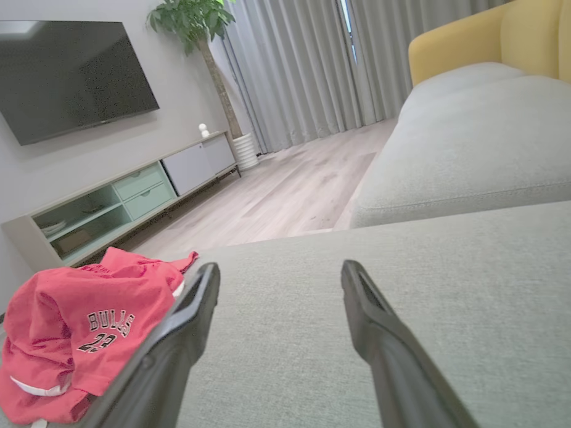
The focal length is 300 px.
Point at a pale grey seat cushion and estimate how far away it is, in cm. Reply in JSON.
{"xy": [512, 140], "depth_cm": 55.3}
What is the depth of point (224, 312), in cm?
34.1
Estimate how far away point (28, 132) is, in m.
1.823
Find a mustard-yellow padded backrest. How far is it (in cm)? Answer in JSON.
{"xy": [529, 26], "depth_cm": 130.9}
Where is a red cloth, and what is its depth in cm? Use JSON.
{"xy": [85, 312], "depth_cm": 35.5}
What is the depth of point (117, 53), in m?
2.384
